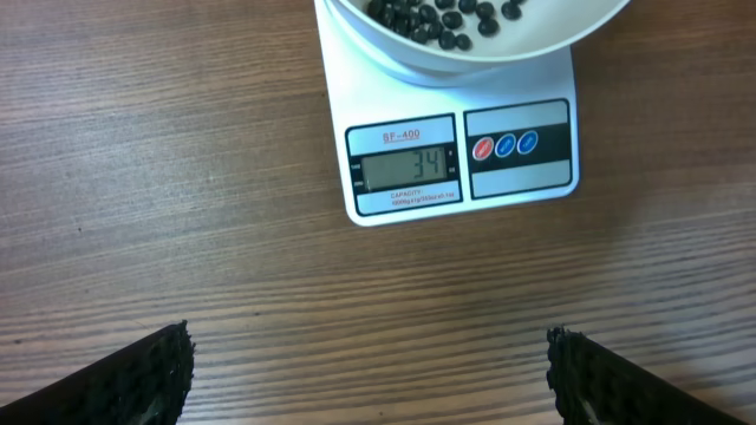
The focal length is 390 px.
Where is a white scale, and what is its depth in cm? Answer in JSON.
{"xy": [463, 148], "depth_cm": 23.7}
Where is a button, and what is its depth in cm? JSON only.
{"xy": [528, 139], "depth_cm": 23.9}
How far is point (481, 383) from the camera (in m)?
0.269
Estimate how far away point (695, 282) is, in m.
0.274
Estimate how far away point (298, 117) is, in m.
0.250
